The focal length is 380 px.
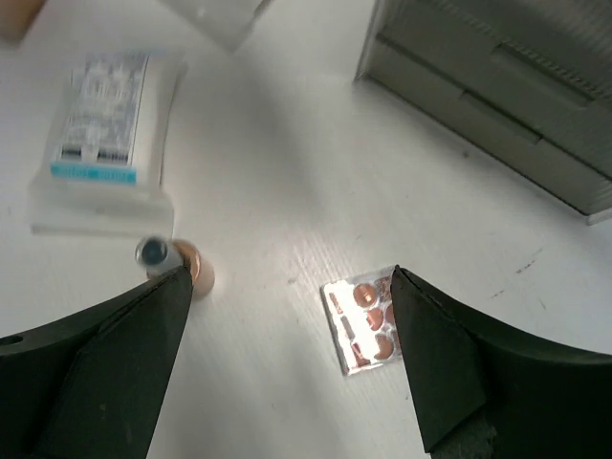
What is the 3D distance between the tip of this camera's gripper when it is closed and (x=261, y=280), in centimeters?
15.4

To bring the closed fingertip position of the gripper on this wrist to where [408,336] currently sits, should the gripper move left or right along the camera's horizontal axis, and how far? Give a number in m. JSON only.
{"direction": "right", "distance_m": 0.041}

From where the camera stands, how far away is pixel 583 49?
0.733ft

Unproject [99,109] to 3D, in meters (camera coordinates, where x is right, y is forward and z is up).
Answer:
(-0.157, 0.282, 0.096)

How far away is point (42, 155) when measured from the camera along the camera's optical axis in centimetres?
31.4

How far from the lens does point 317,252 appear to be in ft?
1.012

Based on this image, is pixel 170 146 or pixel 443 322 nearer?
pixel 443 322

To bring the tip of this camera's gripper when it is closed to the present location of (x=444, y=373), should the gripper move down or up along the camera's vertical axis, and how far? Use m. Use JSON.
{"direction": "down", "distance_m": 0.019}

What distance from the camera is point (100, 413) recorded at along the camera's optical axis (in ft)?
0.280

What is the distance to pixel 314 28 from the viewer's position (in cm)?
36.7

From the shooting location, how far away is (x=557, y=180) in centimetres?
30.7

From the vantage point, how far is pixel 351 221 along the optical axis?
317 mm

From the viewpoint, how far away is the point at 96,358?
83mm

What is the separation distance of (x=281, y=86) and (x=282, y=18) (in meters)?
0.079

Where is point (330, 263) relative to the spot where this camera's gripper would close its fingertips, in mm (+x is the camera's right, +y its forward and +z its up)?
(26, 157, -6)

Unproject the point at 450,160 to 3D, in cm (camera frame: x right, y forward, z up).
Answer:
(13.1, 33.9, 6.8)

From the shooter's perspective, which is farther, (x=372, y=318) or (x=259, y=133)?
(x=259, y=133)

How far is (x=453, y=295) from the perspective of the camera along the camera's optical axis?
12.07 inches

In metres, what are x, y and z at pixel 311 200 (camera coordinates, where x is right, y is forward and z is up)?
(0.004, 0.320, 0.030)

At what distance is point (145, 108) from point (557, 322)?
14.83 inches

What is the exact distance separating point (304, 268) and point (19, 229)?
0.231 m

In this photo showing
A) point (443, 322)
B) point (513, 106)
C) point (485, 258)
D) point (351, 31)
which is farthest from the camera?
point (351, 31)

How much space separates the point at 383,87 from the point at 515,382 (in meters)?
0.338

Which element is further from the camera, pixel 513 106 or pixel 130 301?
pixel 513 106

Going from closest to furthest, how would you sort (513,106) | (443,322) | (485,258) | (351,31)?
(443,322) → (513,106) → (485,258) → (351,31)

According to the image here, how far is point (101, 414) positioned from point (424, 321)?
0.087 metres

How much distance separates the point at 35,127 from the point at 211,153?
154 mm
